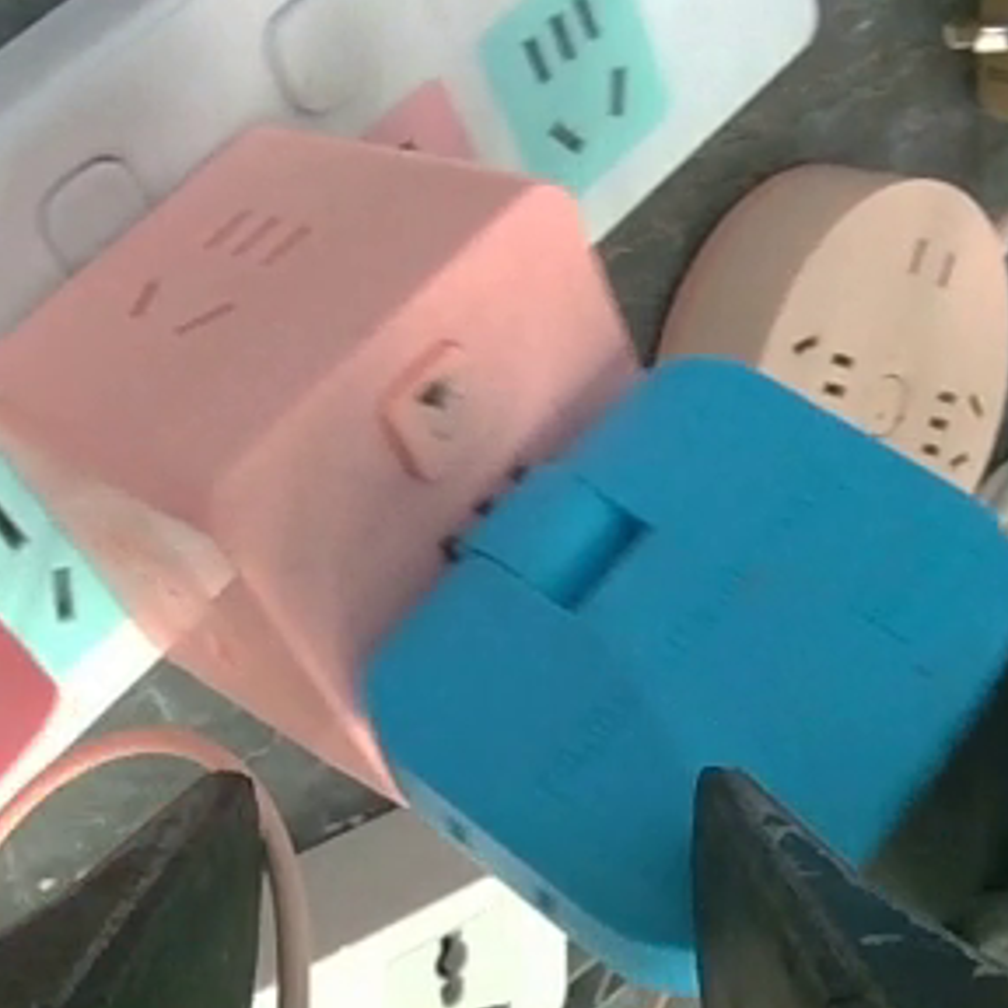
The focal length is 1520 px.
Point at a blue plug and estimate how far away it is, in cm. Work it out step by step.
Position in the image: (729, 603)
Edge pixels: (513, 884), (876, 443)
Size in the image = √((876 − 513)² + (884 − 443)²) = 571 px
True size ≈ 6.6 cm
Depth = focal length × true size ÷ size in the image = 1520 × 6.6 ÷ 571 = 17.6 cm
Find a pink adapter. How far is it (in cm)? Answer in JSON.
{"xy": [316, 358], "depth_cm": 16.4}
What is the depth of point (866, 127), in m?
0.352
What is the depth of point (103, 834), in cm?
26.9
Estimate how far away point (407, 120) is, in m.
0.229
